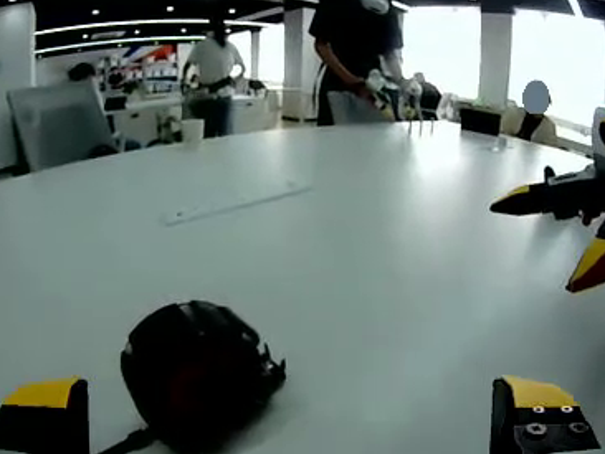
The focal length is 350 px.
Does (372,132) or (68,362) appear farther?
(372,132)

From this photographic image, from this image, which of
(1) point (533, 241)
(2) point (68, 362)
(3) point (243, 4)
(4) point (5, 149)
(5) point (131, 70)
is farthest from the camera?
(3) point (243, 4)

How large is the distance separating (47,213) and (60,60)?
6244mm

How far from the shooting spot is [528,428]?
0.213ft

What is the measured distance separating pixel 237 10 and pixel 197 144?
19.718 feet

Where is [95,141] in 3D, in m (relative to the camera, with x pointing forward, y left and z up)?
(1.079, 0.755, 0.310)

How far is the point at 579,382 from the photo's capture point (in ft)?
0.71

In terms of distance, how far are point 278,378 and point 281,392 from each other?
0.042ft

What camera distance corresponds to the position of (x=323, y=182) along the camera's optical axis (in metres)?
0.72

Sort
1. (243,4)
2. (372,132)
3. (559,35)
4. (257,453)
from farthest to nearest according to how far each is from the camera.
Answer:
(243,4) → (559,35) → (372,132) → (257,453)

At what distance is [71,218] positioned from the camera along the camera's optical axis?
20.40 inches

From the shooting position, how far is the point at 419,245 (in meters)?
0.47

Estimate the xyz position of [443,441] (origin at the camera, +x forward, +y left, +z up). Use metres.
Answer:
(0.194, -0.098, -0.150)

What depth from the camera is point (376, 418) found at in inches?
8.59

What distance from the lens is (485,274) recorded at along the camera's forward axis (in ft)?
1.29

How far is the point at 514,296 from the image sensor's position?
0.35 metres

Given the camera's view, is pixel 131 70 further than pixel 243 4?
No

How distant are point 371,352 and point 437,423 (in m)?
0.09

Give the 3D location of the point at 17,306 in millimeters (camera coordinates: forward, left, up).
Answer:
(294, 328, -93)

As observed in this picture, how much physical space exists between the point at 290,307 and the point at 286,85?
20.733 feet

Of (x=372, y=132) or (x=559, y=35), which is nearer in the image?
(x=372, y=132)

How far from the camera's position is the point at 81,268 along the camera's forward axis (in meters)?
0.38

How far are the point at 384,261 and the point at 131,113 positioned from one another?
2888 millimetres
